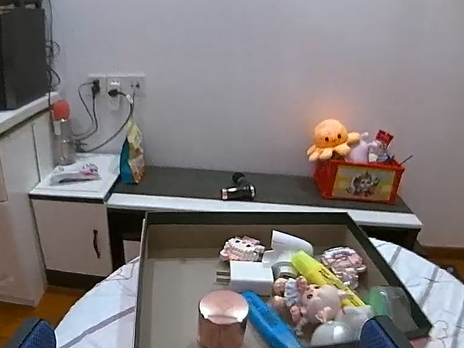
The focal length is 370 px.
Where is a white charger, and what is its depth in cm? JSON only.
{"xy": [250, 276], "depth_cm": 40.5}
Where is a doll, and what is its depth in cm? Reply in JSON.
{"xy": [312, 300], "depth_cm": 34.1}
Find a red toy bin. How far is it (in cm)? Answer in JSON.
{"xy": [360, 176], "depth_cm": 131.4}
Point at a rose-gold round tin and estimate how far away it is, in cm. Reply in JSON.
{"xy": [223, 320], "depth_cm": 31.5}
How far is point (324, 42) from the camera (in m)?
1.29
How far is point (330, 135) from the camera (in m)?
1.30
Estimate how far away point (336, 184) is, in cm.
133.6
